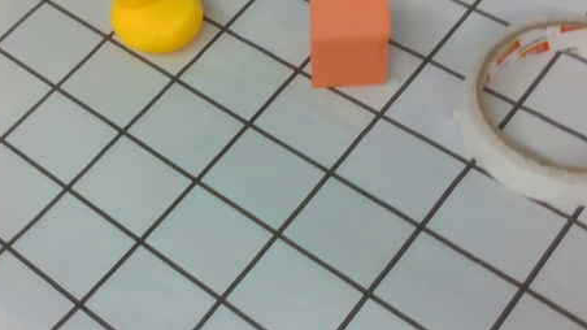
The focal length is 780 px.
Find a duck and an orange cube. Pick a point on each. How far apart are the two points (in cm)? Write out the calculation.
Duck: pixel (157, 7), depth ≈ 39.7 cm
Orange cube: pixel (348, 9), depth ≈ 36.1 cm
Offset across the image ≈ 9.0 cm
Depth offset = 39.7 - 36.1 = 3.6 cm
Straight-line distance = √(offset across the image² + depth offset²) = √(9.0² + 3.6²) = 9.7 cm
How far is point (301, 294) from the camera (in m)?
0.337
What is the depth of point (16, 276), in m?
0.358
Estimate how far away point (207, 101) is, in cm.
39.2
